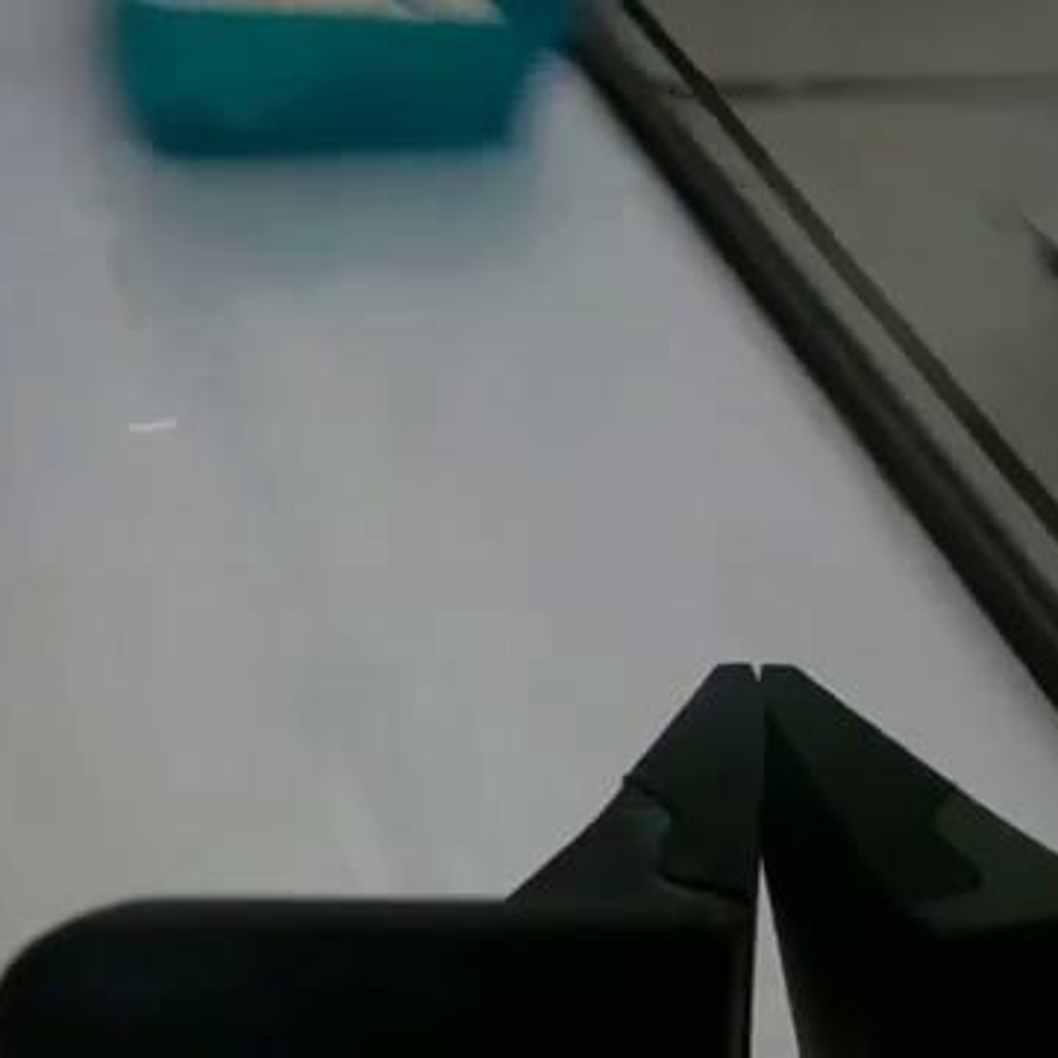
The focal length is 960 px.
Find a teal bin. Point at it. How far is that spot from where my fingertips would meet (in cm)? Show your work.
Where the fingertips would meet: pixel (766, 697), depth ≈ 10.9 cm
Teal bin: pixel (307, 77), depth ≈ 36.6 cm
Forward = object depth - fingertip depth = 36.6 - 10.9 = 25.7 cm
Right of the fingertips ≈ -15.3 cm
Down from the fingertips ≈ -19.6 cm
Distance = √(forward² + right² + down²) = √(25.7² + (-15.3)² + (-19.6)²) = 35.8 cm
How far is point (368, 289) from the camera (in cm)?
37.5
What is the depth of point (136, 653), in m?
0.267
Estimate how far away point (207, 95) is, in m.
0.357
